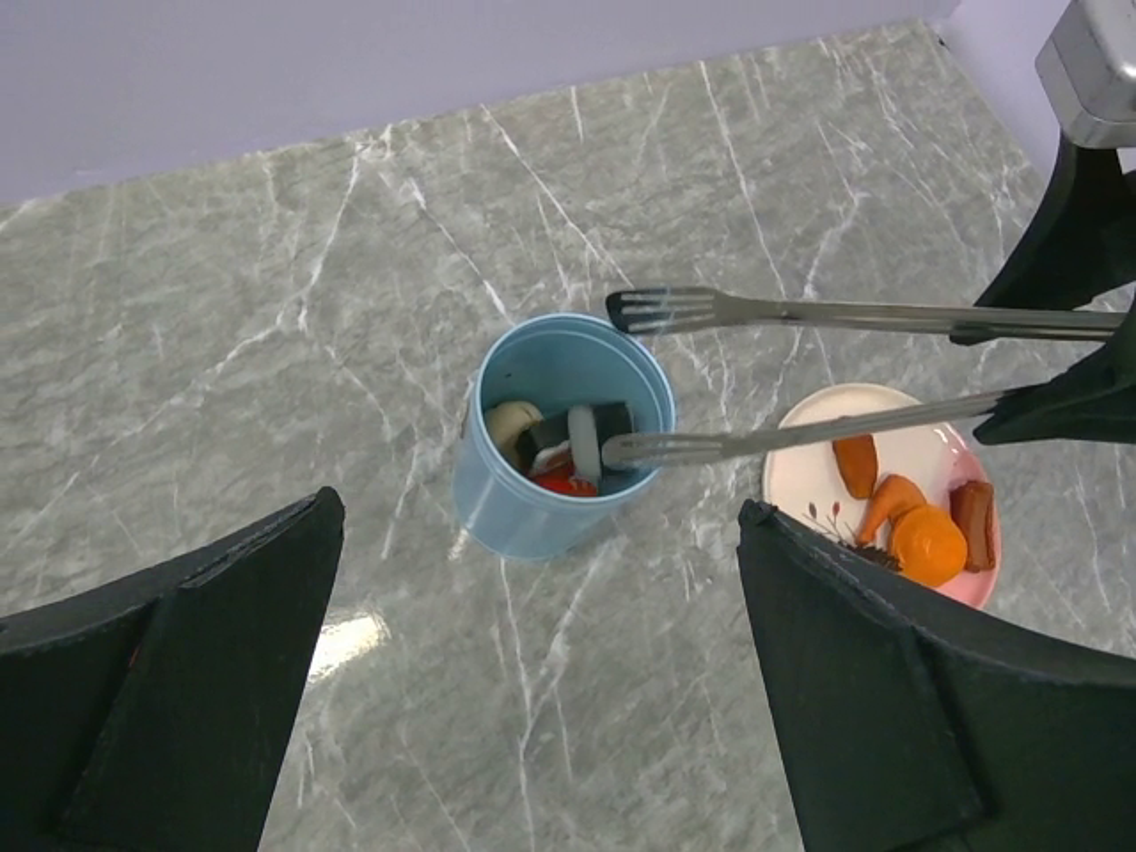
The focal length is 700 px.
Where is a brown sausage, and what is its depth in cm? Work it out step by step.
Pixel: (971, 501)
Edge pixels: (971, 481), (973, 572)
Size in the image = √((973 - 971)² + (572 - 481)²) = 91 px
True size ≈ 7.2 cm
Distance = focal length · true size / size in the image = 700 · 7.2 / 91 = 55.4 cm
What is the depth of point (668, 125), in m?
0.652
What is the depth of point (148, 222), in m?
0.501
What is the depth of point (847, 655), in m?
0.092
